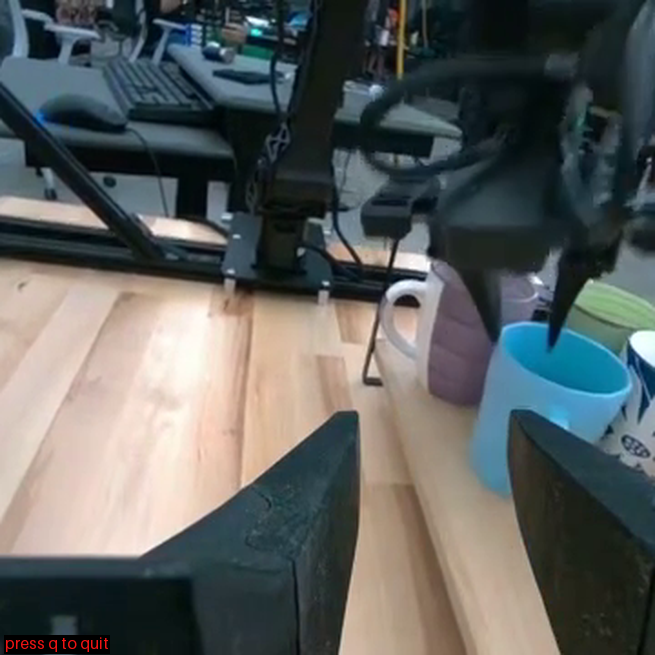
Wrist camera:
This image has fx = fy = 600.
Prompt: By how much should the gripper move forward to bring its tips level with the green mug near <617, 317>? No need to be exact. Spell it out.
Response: thirty-two centimetres

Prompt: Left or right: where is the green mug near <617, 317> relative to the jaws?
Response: right

